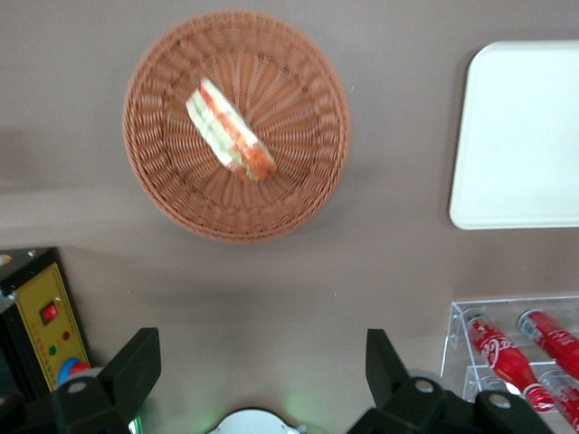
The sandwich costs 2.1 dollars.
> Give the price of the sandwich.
2.1 dollars
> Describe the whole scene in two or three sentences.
A round wicker basket holding a sandwich sits on a grey surface, with a white rectangular tray to its right. Red bottles lie in a clear container at the lower right, and a black device with a yellow panel is at the lower left. Black gripper fingers reach in from the bottom edge.
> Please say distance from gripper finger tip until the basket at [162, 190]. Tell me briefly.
Close to 37.3 centimetres.
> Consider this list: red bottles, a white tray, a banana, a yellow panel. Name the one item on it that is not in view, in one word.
Banana
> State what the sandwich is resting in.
A round wicker basket
